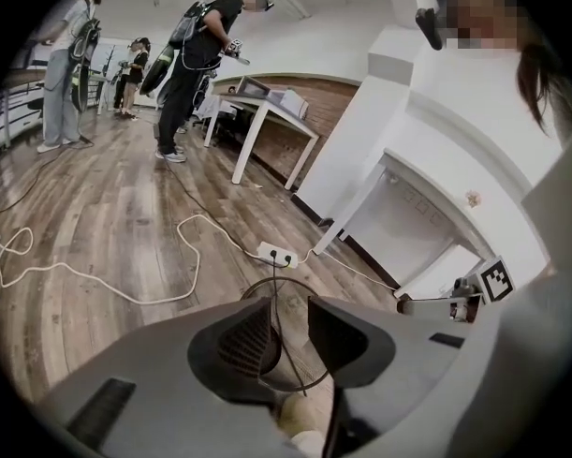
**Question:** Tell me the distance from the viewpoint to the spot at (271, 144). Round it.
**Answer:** Around 73 in.

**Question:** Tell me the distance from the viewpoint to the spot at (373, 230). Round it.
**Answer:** Around 45 in.

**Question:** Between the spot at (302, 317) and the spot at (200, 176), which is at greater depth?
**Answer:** The spot at (200, 176).

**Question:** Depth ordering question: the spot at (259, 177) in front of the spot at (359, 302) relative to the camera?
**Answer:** No.

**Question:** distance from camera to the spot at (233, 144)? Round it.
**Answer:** Around 92 in.

